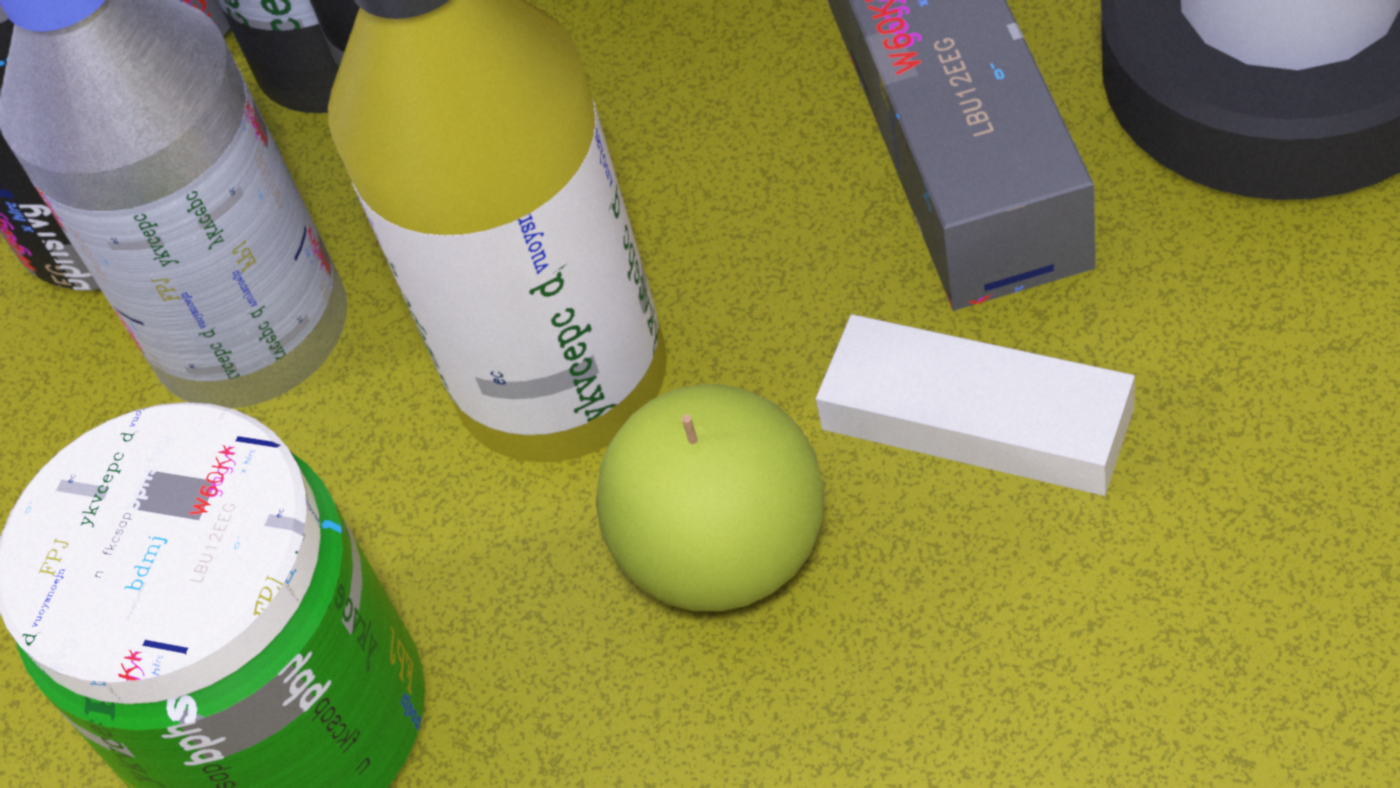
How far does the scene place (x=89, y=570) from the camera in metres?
0.506

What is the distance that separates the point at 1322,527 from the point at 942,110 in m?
0.161

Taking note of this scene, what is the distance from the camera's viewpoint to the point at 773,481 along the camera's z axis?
0.553 metres

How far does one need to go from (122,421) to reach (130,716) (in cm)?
7.4

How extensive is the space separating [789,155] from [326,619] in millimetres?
240

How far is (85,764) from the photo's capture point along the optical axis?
1.952 ft

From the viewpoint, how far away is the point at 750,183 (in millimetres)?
675

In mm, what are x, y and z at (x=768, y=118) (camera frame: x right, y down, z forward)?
(22, -88, 690)

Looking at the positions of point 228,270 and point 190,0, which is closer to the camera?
point 228,270

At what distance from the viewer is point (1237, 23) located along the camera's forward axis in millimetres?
615

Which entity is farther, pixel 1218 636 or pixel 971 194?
pixel 971 194

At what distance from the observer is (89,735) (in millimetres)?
519

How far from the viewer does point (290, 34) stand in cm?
69.2

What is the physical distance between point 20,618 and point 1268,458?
328mm

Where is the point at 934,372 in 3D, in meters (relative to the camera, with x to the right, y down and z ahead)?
(0.066, -0.006, 0.604)

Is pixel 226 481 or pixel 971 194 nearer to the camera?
pixel 226 481

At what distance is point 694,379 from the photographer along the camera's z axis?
63.6 centimetres

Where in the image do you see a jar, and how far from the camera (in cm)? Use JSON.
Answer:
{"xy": [207, 610], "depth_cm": 49.5}
